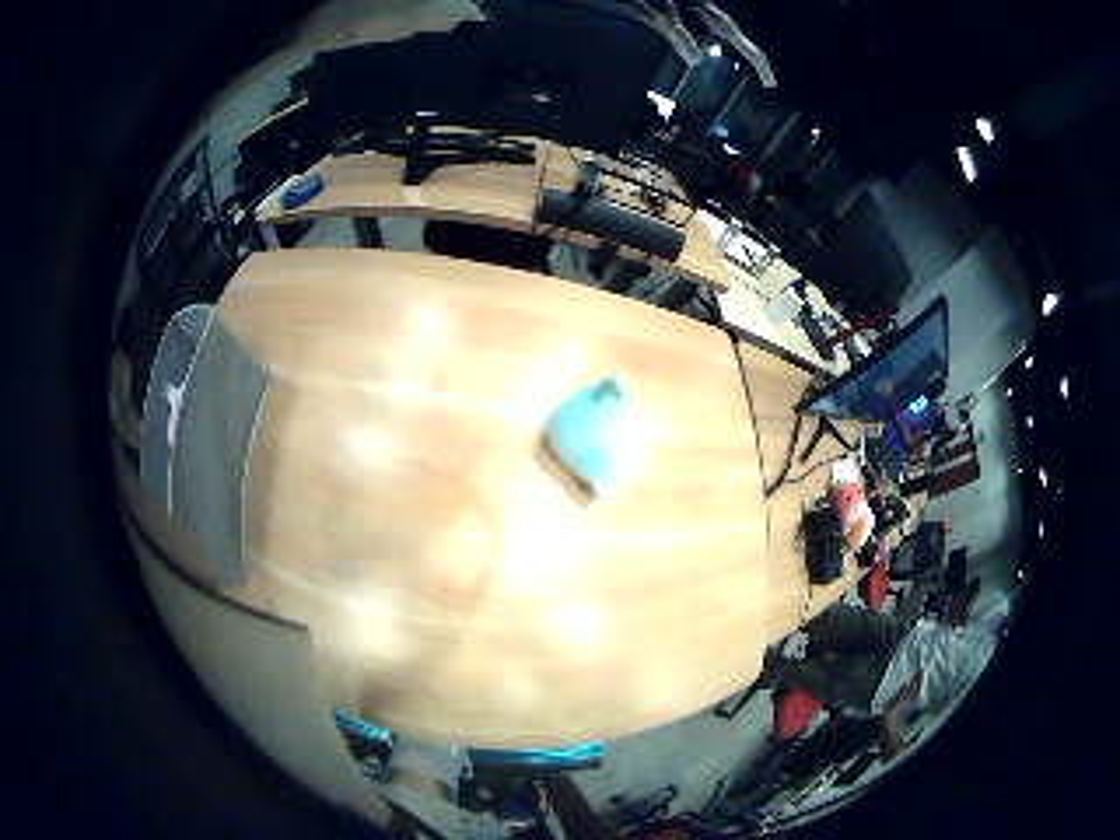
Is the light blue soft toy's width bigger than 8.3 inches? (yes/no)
no
